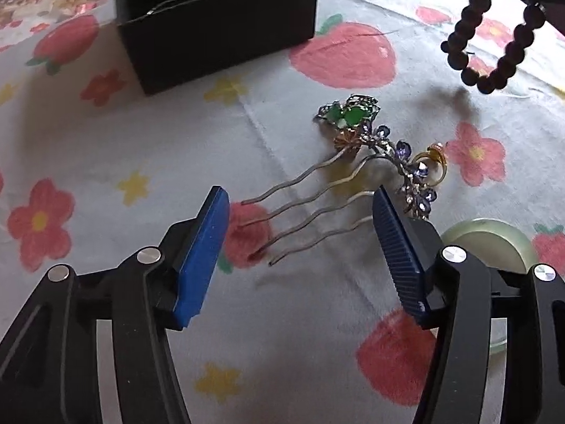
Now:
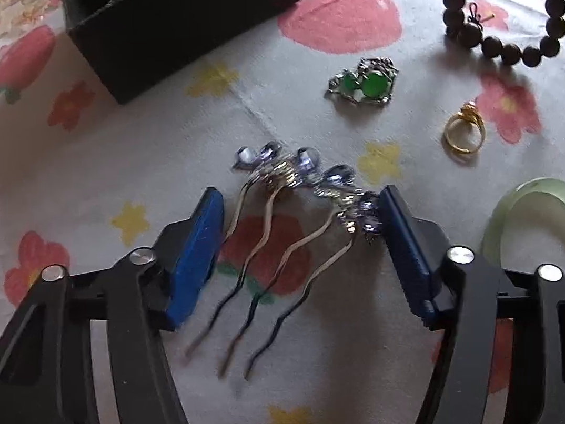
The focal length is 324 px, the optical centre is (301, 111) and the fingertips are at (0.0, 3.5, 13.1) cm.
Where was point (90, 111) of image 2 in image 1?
[119, 95]
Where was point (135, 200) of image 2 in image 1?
[142, 171]
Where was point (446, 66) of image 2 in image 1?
[427, 112]
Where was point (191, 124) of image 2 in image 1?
[201, 122]
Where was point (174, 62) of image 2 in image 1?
[197, 70]
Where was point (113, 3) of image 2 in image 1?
[158, 12]
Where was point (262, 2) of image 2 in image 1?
[278, 35]
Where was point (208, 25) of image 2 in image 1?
[230, 45]
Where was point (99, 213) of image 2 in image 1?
[109, 175]
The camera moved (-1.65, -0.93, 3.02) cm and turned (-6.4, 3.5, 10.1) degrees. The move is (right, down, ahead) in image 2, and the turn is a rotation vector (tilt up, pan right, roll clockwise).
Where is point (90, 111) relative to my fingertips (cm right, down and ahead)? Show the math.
Match in image 1: (119, 95)
Lens distortion: too large to triangulate
Depth by eye ~ 15.5 cm
Right of the camera ~ -11.9 cm
Down from the camera ~ 0.0 cm
From the fingertips = (right, down, depth) - fingertips = (-11.9, 0.0, 15.5) - (0.0, 3.5, 13.1) = (-11.9, -3.5, 2.4) cm
If I closed now, would that point be between the fingertips? no
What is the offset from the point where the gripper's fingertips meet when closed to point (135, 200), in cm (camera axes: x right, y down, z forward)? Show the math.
Match in image 1: (142, 171)
Lens distortion: large, but it has little effect on this depth
Without the rotation = (142, 171) rotated by (6.4, -3.5, -10.1) degrees = (130, 164)
Shift in y = 164 - 200 = -36 px
Pixels from centre = 164 - 111 = 53 px
Depth = (focal length * move down - pixels from centre * move ahead) / shift = (324 * (-0.93) - 53 * 3.02) / (-36) = (-301.32 - 160.06) / (-36) = -461.38 / (-36) = 12.8 cm
Right of the camera ~ -7.5 cm
Down from the camera ~ 4.0 cm
From the fingertips = (right, down, depth) - fingertips = (-7.5, 4.0, 12.8) - (0.0, 3.5, 13.1) = (-7.5, 0.5, -0.3) cm
If I closed now, would that point be between the fingertips? no
